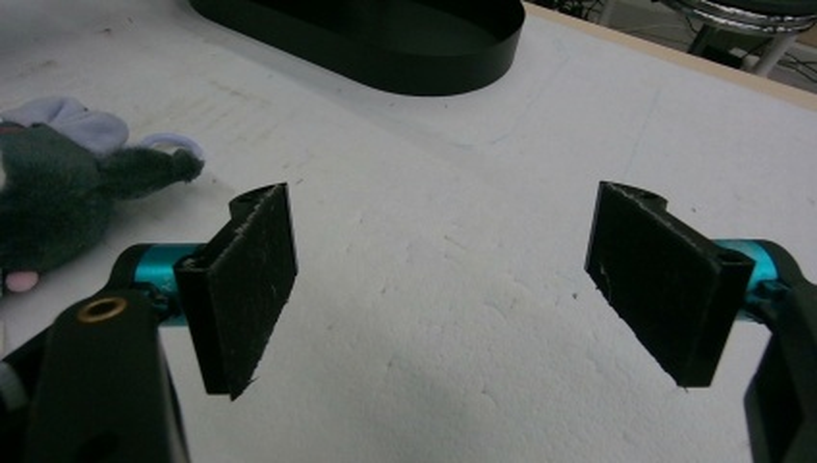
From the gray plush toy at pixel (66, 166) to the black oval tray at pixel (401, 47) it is 23 centimeters.
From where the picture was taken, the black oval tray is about 32 centimeters away.
